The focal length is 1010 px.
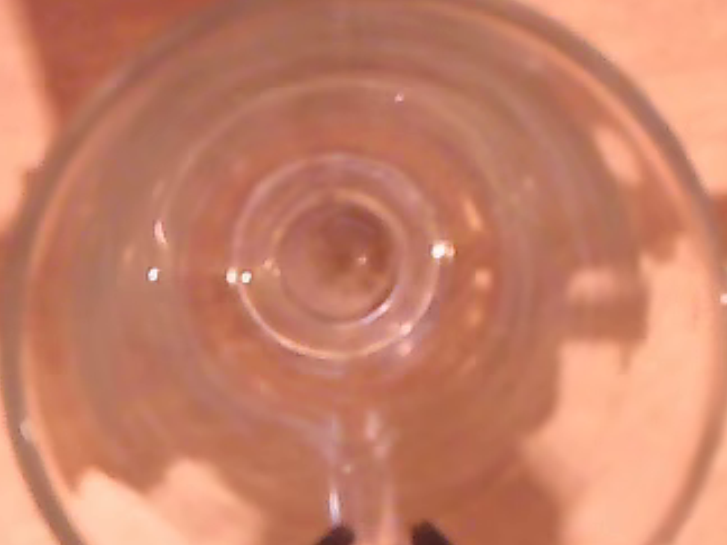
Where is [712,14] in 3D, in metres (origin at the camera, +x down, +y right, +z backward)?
(-0.048, 0.065, -0.196)

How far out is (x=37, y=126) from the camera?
0.191 m

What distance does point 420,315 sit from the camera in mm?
138

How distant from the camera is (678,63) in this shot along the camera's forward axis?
0.644ft

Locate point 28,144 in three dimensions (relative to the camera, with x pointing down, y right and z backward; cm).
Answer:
(-2.4, -6.2, -19.1)

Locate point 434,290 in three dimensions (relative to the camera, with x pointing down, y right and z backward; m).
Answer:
(0.002, 0.010, -0.137)

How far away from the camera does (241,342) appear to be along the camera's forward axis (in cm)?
13.9

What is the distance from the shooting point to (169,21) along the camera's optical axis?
0.191 m

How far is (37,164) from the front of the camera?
7.53 inches

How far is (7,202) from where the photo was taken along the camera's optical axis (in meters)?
0.192

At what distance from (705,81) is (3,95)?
5.16 inches

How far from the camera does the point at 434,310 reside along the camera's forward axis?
0.451 ft

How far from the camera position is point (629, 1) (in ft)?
0.640
